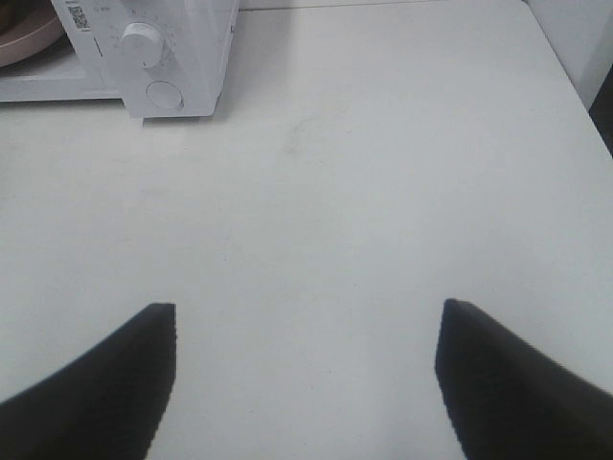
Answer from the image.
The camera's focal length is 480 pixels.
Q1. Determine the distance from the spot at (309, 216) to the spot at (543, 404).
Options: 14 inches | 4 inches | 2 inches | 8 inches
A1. 14 inches

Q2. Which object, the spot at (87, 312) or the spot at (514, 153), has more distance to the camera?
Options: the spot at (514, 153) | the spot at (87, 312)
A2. the spot at (514, 153)

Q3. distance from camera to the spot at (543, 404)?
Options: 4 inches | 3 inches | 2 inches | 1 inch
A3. 3 inches

